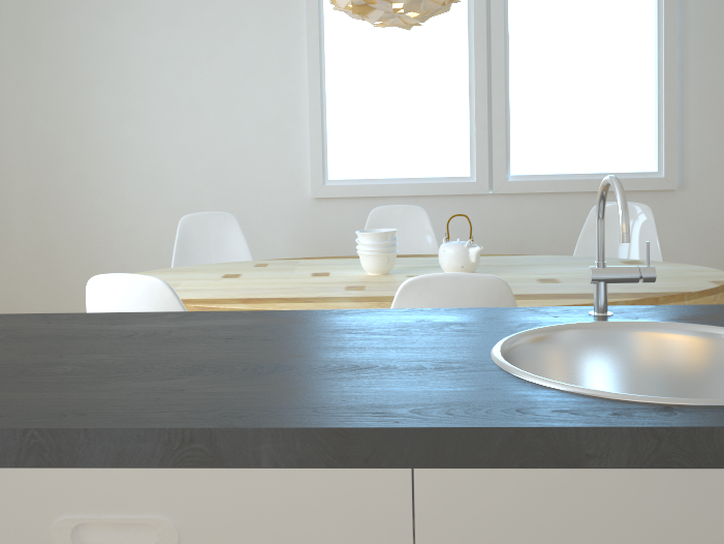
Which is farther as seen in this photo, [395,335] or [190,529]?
[395,335]

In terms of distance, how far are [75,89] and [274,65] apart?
3.56ft

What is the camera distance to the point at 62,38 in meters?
4.74

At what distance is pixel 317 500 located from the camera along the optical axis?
92 cm

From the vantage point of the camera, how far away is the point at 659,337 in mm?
1342

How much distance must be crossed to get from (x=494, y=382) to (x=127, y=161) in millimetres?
4097

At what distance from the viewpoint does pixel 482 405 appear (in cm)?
97

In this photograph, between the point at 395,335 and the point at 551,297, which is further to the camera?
the point at 551,297

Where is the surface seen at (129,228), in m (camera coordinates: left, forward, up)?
(1.26, 4.89, 0.24)

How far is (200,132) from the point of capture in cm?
481

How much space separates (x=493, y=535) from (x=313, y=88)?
13.2ft

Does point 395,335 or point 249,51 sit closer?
point 395,335

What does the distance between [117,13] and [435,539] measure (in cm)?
435

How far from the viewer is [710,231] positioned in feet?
16.0

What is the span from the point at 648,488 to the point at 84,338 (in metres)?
0.79

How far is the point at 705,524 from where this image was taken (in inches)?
36.2

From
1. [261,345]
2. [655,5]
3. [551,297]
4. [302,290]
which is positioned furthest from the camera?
[655,5]

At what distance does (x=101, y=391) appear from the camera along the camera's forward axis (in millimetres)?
1041

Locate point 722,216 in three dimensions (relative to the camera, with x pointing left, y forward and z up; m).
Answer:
(-1.86, 4.86, 0.29)

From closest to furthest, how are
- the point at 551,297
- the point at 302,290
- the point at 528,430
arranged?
the point at 528,430
the point at 551,297
the point at 302,290

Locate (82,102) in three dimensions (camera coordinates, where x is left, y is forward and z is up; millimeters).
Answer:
(1510, 4791, 908)

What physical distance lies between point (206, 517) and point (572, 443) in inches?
14.4

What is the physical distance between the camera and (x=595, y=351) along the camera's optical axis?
1.35 m
